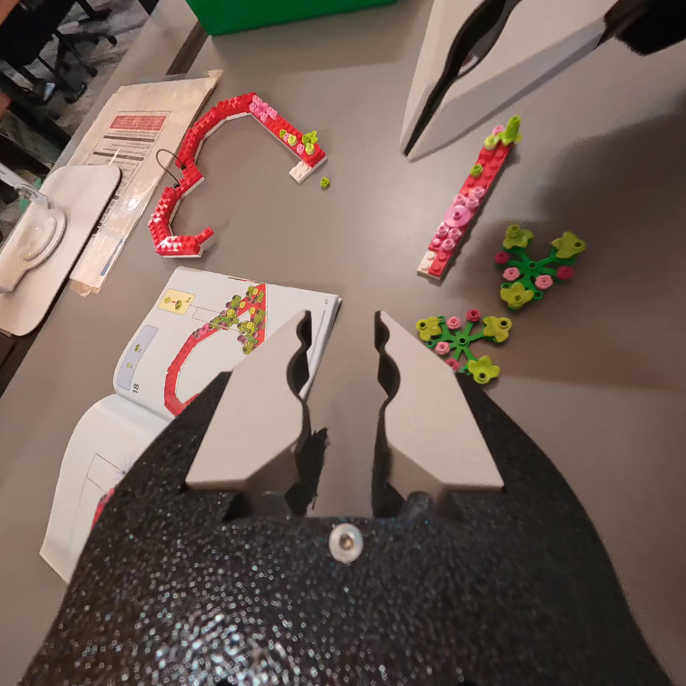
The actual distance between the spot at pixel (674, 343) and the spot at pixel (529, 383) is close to 6.5 centimetres.
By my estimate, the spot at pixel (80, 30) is 295.4 centimetres from the camera.
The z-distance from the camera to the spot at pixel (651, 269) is 15.0 centimetres.
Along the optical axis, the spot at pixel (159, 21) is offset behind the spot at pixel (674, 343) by 31.4 centimetres.
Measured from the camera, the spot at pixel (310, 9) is 31.1 centimetres away.
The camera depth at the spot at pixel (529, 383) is 15.3 centimetres.
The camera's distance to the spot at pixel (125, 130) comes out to 37.7 centimetres.
